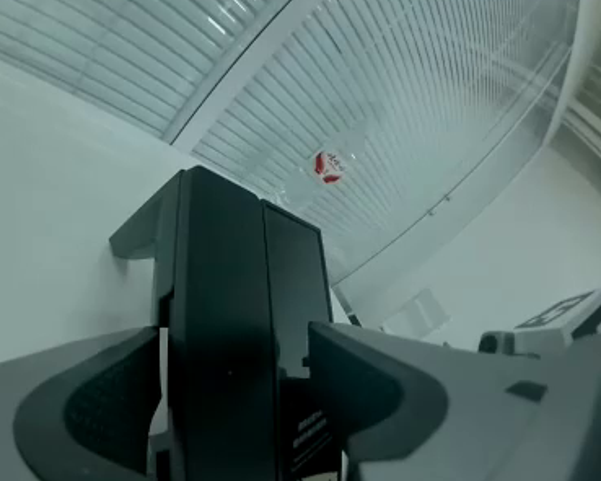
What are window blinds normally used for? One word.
Shade
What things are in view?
A clear bottle with a red and white label, a black boxy object, dark gripper fingers, a white surface and slatted blinds.
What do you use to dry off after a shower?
A towel
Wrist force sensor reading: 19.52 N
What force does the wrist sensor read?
19.52 N
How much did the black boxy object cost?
Can't tell from a photo.
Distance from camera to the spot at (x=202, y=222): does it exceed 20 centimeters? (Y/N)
N
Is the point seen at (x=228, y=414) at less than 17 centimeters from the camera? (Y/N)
Y
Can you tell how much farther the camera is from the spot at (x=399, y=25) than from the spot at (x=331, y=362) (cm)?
25.7 centimeters
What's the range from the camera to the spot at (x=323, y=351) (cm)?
10.8 centimeters
